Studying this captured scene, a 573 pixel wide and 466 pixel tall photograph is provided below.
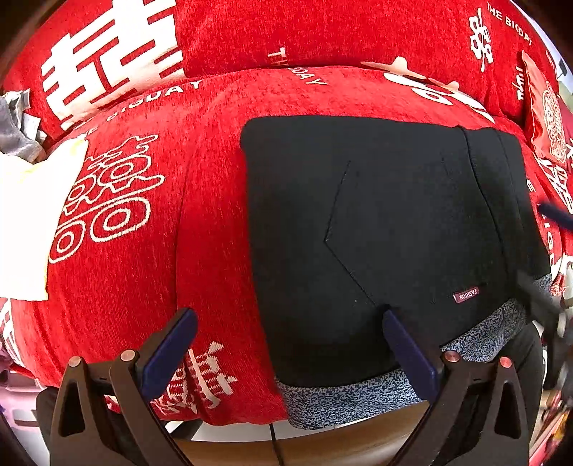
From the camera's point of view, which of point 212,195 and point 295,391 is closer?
point 295,391

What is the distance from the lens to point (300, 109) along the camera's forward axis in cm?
23.7

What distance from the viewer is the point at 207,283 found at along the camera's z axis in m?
0.17

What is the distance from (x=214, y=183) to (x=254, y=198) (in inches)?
3.77

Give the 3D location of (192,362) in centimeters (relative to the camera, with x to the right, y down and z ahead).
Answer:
(-7.8, 9.6, 15.1)

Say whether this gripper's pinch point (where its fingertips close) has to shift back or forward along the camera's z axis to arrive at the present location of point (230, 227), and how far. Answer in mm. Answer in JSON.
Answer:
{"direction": "forward", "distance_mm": 51}

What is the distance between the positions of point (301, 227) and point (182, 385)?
16.5cm

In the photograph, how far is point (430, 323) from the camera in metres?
0.10

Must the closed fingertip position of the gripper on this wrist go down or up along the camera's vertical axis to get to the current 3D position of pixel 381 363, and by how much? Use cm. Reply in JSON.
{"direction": "down", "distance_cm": 2.8}

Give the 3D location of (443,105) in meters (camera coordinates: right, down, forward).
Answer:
(0.305, -0.273, 0.288)

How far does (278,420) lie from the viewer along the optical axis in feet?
0.54

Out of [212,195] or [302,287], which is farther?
[212,195]

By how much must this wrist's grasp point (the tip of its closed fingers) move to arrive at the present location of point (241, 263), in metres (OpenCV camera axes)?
(-0.036, -0.020, 0.039)

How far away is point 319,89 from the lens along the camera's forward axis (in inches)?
10.65

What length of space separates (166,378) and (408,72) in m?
0.60

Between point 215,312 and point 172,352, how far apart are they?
0.08m

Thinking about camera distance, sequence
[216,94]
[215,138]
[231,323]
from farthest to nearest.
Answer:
1. [216,94]
2. [215,138]
3. [231,323]

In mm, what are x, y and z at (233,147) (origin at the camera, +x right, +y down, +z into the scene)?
(-60, -105, 218)

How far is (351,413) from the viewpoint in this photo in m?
0.10

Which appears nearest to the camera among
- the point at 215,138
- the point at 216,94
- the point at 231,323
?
the point at 231,323

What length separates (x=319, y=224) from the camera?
11.4 centimetres

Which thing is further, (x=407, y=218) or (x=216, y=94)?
(x=216, y=94)

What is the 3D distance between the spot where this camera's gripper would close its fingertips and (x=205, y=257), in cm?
8.5

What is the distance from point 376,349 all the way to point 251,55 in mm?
459

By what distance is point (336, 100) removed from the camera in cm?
25.1

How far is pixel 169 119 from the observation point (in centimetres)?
26.0

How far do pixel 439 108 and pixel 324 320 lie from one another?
0.42 m
